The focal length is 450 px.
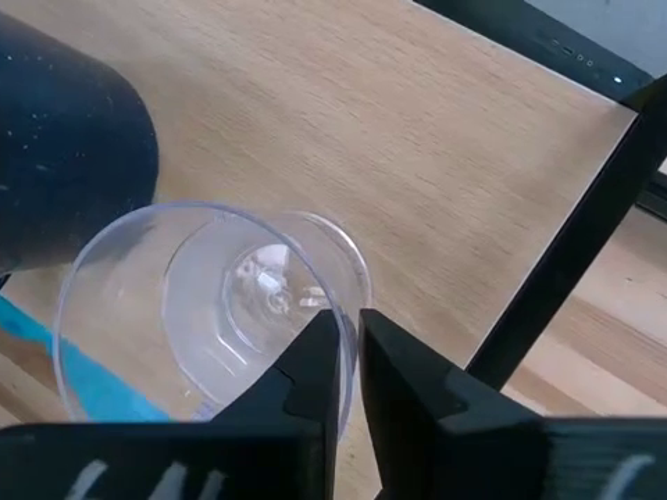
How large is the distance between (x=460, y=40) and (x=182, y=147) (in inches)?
4.51

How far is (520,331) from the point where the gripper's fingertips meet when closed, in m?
0.057

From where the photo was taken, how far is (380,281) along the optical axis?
0.175 metres

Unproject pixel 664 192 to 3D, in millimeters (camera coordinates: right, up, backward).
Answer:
(197, 34, -276)

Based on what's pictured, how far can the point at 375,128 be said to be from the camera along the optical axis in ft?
0.557

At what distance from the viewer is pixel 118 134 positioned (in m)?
0.156

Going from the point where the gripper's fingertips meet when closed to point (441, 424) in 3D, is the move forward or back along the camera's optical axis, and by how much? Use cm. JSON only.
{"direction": "back", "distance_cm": 5.1}

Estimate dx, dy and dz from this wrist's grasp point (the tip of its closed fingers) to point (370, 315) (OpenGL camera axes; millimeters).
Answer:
(3, 4, 9)

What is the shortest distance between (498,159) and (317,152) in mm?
66

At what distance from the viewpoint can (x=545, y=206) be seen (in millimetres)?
161

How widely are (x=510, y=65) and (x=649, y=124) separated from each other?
5.1 cm

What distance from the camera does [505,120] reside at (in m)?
0.161

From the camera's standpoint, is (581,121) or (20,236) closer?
(20,236)

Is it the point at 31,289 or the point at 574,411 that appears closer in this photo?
the point at 31,289

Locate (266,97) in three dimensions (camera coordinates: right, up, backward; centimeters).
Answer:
(-2.7, 6.0, -17.6)

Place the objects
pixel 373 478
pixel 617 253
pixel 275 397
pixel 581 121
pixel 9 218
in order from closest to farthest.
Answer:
pixel 275 397 < pixel 9 218 < pixel 581 121 < pixel 373 478 < pixel 617 253

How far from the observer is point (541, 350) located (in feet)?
1.041

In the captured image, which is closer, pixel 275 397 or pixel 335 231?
pixel 275 397

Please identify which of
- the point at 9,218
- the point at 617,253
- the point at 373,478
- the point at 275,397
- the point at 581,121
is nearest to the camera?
the point at 275,397

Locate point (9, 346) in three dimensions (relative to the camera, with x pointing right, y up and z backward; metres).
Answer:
(-0.289, -0.086, -0.381)

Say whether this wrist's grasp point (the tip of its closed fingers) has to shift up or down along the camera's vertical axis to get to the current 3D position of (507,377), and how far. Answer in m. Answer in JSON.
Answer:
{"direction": "down", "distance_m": 0.020}

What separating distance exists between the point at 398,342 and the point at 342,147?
104 mm

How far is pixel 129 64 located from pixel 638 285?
32.6 cm

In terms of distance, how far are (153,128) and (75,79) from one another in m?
0.045

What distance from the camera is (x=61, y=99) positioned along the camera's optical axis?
129 mm

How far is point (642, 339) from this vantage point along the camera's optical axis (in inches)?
12.03

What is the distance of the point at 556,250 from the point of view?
0.133 meters
